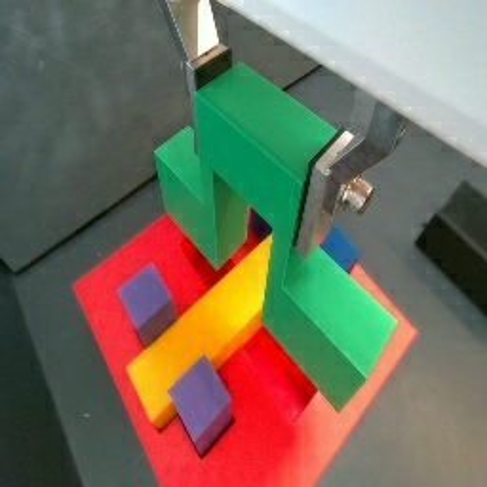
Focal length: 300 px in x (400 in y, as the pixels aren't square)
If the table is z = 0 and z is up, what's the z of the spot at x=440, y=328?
About 0.0cm
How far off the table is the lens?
About 30.7cm
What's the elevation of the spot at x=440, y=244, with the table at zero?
About 2.5cm
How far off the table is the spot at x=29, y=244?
About 1.7cm
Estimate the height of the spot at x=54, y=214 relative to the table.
About 2.6cm
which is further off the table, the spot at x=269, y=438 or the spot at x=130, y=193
The spot at x=269, y=438
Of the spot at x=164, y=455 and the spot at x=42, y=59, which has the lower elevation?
The spot at x=164, y=455
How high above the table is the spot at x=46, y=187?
About 4.4cm
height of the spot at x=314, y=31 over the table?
About 27.0cm
